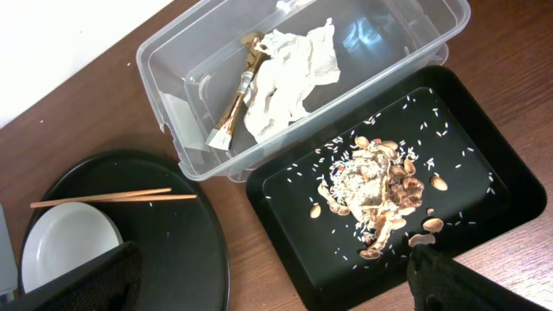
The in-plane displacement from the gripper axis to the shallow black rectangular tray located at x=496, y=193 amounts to 0.248 m to the right and 0.097 m down.
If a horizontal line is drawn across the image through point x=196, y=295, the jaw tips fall above it.
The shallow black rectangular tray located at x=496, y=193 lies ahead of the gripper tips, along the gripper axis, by 0.196 m.
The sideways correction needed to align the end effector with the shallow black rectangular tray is 0.248 m to the right.
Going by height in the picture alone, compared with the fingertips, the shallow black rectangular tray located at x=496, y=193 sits higher.
